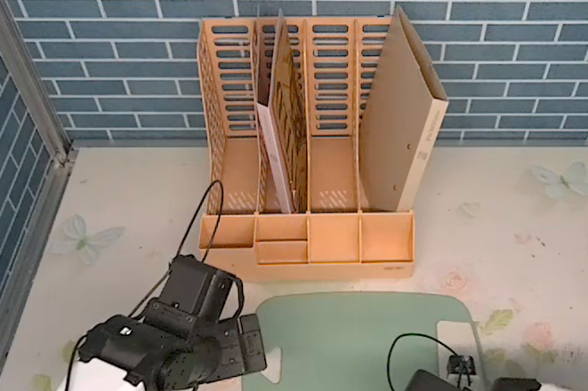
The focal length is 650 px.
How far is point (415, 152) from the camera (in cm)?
93.3
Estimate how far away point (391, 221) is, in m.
1.017
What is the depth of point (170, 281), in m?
0.634
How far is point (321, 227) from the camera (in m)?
1.011
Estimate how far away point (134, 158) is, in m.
1.225
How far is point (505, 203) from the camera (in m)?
1.152
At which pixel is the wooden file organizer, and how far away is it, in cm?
(285, 153), 95.2 cm
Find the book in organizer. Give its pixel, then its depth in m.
(280, 122), 0.911 m
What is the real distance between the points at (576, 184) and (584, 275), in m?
0.200
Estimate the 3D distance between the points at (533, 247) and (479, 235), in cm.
9.0
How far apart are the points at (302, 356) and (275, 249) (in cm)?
17.0
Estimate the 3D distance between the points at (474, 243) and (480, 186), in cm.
12.1
